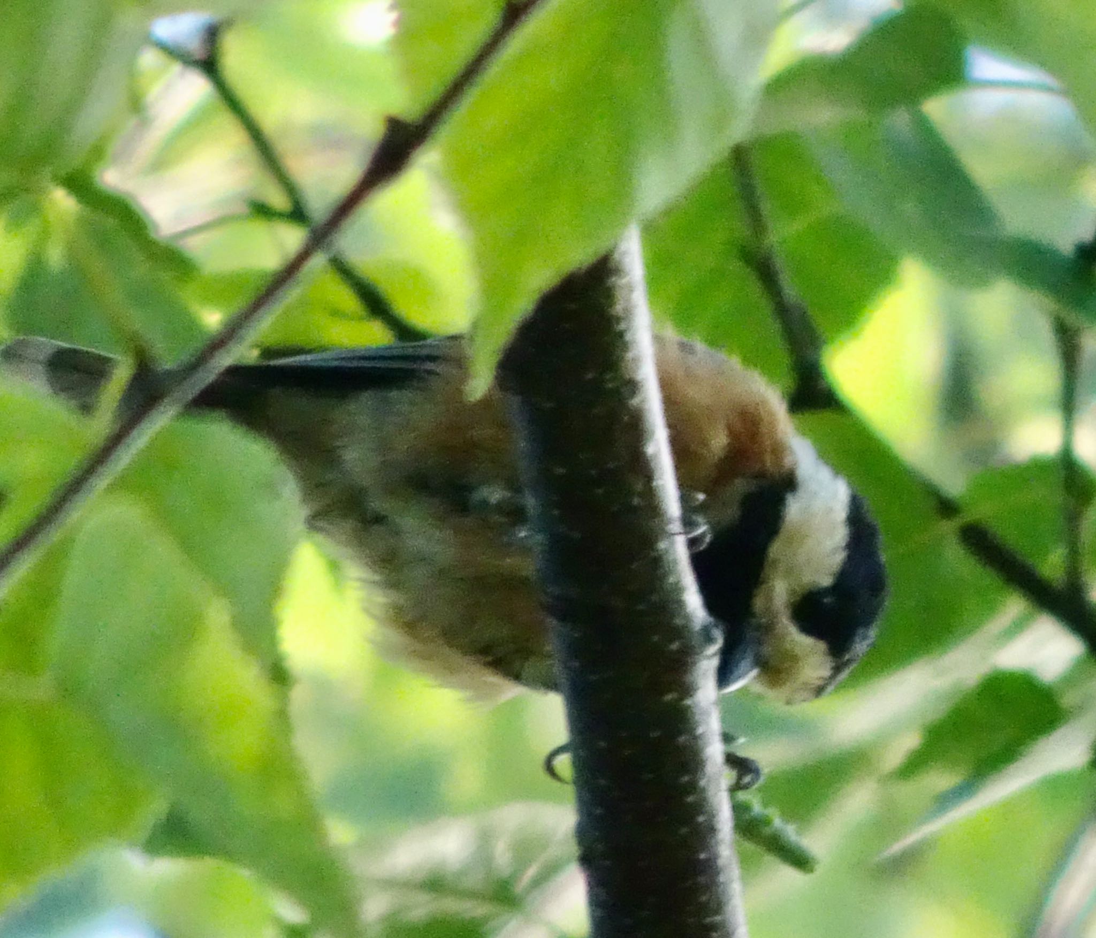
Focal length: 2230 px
From this photo, how wide is the thin vertical branch at (782,295)?

about 0.4 cm

Distance, the diagonal thin twig at (290,187) to the thin vertical branch at (782,295)?

about 8.3 cm

What is the depth value of the backlit green leaf at (988,725)?

about 33.2 cm

